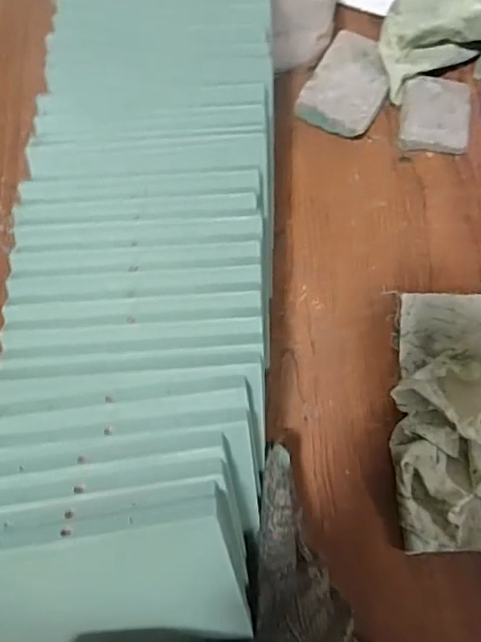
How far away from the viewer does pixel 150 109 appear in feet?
1.162

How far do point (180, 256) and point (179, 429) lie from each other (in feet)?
0.338

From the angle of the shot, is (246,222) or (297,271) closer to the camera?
(246,222)

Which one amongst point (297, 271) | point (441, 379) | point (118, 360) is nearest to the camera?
point (118, 360)

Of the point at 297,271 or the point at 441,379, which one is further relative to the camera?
the point at 297,271

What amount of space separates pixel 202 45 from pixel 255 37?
0.117 feet

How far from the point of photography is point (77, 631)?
0.286 metres

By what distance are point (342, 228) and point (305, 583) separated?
29.7 centimetres

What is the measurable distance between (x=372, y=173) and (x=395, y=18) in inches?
5.11

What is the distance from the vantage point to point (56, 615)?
28.2 centimetres

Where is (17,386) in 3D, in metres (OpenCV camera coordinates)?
(-0.120, 0.037, 0.293)

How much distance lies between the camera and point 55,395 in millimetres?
291

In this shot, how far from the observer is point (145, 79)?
358mm

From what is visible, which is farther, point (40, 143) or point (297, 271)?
point (297, 271)

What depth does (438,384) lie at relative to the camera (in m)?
0.420

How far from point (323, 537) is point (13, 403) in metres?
0.244

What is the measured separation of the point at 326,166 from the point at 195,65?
0.180 metres

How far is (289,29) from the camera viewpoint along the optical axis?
48.0 cm

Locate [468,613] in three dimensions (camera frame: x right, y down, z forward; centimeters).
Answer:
(16.5, 21.4, 37.9)

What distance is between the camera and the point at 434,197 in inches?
19.44

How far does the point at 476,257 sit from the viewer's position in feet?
1.547

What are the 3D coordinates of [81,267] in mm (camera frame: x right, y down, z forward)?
(-92, -29, 318)

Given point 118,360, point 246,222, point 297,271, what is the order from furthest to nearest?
point 297,271 > point 246,222 > point 118,360
